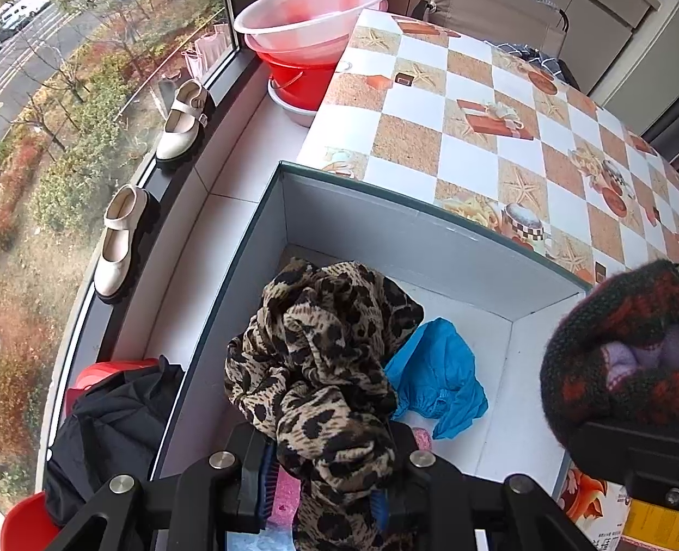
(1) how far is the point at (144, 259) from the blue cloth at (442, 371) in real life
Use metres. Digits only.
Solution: 0.672
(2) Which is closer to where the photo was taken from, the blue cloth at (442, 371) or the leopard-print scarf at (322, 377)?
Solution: leopard-print scarf
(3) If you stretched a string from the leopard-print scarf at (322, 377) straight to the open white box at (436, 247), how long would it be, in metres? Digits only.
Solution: 0.143
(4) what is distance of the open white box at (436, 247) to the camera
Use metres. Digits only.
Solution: 0.200
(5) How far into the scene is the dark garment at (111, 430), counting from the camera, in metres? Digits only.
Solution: 0.330
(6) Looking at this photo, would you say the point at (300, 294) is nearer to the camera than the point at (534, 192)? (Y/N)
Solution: Y
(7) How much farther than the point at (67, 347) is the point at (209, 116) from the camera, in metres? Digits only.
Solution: 0.208
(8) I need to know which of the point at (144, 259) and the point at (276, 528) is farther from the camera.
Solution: point at (144, 259)
